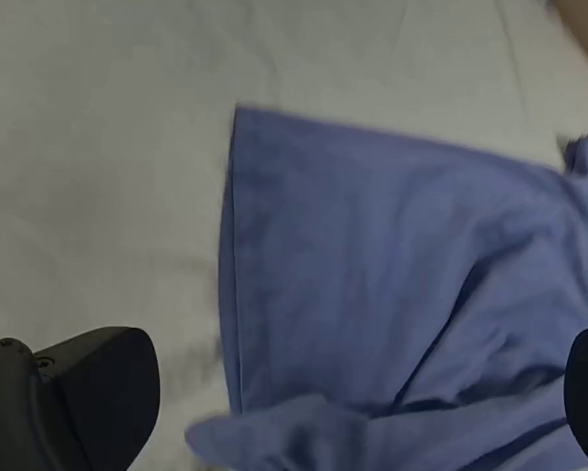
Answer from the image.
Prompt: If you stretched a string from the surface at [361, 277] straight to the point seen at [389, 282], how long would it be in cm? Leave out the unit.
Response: 2.2

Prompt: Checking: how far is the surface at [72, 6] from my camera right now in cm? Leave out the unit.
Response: 35.6

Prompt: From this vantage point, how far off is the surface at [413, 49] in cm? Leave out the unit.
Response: 44.8

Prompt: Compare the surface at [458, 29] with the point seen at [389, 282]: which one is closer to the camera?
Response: point seen at [389, 282]

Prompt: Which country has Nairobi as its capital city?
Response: Nairobi is the capital city of Kenya.

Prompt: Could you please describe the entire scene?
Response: A blue-purple piece of fabric, partly folded and wrinkled, rests on a pale, slightly creased surface. Two dark gripper fingers are visible at the lower left and right edges of the view. The image is somewhat dim and blurry.

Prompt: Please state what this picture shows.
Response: The picture shows a piece of blue-purple fabric lying on a pale cloth-like surface, with dark gripper fingers at the lower edges.

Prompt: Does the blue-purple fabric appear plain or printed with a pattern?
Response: Plain, with no visible print.

